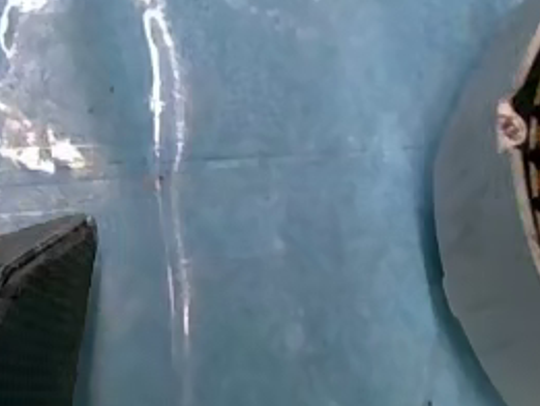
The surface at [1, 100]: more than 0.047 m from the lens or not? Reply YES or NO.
YES
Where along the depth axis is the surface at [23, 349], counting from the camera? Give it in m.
about 0.077 m
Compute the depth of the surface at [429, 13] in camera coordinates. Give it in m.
about 0.140 m
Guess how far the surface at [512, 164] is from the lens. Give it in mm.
about 103 mm
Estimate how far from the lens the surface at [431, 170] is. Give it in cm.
about 13.1 cm
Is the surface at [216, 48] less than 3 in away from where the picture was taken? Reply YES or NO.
NO
